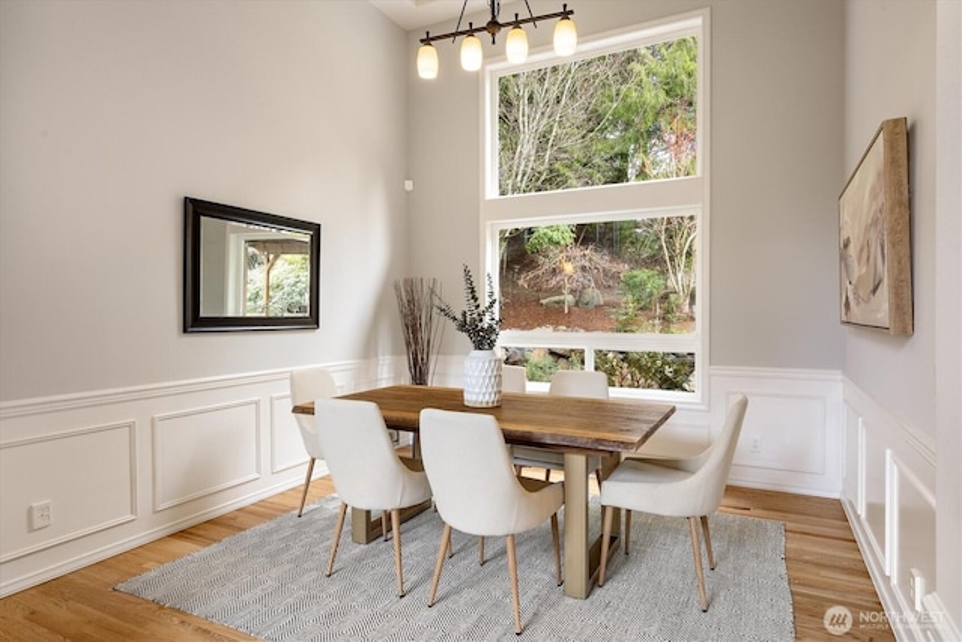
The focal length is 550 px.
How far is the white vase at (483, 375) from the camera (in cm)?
278.7
